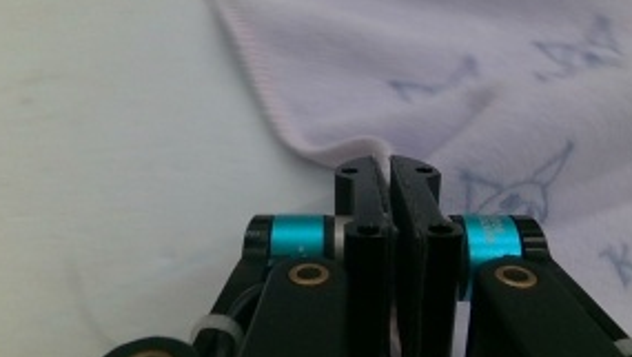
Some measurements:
From the viewpoint of this photo, point (559, 242) is 10.7 cm away.
Measured from the camera, the closer of point (389, 85) and point (542, 118) is point (542, 118).
Looking through the camera, point (154, 185) is about 13.3 cm away.
Point (114, 167) lies at roughly 13.6 cm from the camera.
From where the picture was taken, point (260, 129) is about 14.2 cm away.
In camera coordinates, point (45, 54) has a depth of 16.1 cm.
The Euclidean distance from point (114, 167) to point (389, 85) measures 8.3 cm.
